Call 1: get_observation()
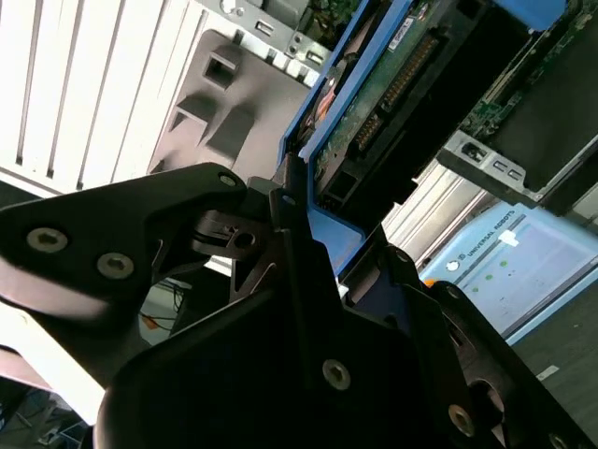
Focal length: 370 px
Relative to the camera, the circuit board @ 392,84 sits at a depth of 120 millimeters.
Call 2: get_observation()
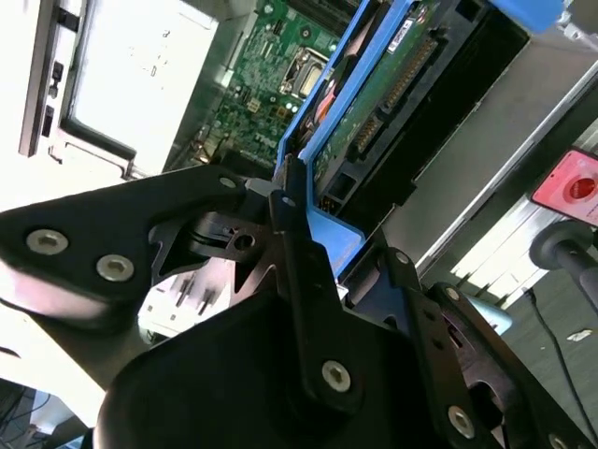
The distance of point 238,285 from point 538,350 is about 2234 millimeters.
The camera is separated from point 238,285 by 111 millimeters.
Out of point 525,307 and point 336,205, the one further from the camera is point 525,307.
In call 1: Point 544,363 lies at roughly 1909 millimeters from the camera.
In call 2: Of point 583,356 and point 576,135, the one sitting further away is point 583,356.
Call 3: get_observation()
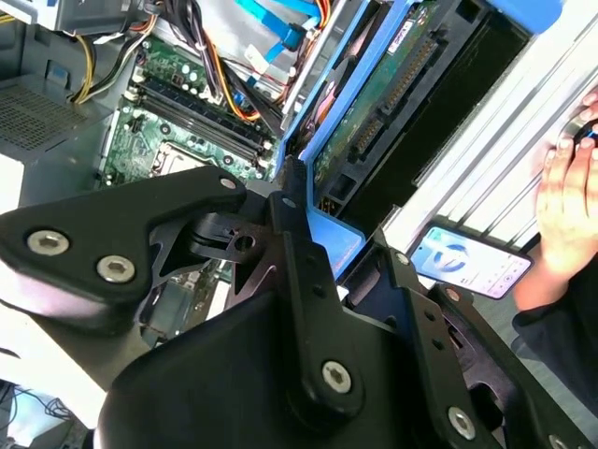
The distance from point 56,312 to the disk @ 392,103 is 108 millimeters.
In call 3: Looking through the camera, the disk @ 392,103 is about 122 millimeters away.
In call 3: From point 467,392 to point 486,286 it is 491 millimeters.
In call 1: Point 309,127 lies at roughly 212 millimeters from the camera.
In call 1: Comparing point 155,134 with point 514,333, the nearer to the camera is point 155,134.
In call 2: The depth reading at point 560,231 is 495 millimeters.
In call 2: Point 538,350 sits 1858 millimeters from the camera.
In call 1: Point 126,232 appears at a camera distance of 79 millimeters.
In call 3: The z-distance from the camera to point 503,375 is 96 millimeters.
